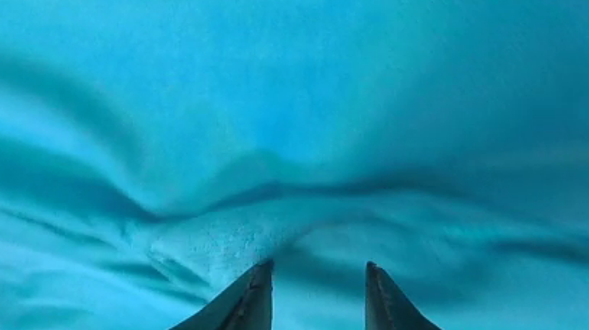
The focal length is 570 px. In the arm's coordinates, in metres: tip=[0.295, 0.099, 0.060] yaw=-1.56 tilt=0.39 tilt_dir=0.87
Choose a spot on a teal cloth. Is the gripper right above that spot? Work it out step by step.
Teal cloth: at (137, 95)
Where the gripper would land: (357, 200)
Gap right in the image ≈ -0.075 m
Gap up in the image ≈ 0.026 m
Image right, in the arm's axes = (cos(yaw), sin(yaw)) = (cos(-1.56), sin(-1.56)) = (0.011, -1.000)
Image up, in the arm's axes = (-sin(yaw), cos(yaw)) = (1.000, 0.011)
Move = gap right × image right + gap up × image up = -0.075 × (0.011, -1.000) + 0.026 × (1.000, 0.011) = (0.025, 0.075) m
Goal = tip + move = (0.295, 0.099) + (0.025, 0.075) = (0.320, 0.174) m
Length of the move = √(0.025² + 0.075²) = 0.079 m
Lined up (within 0.02 m)? 0.079 ≥ 0.02, so no
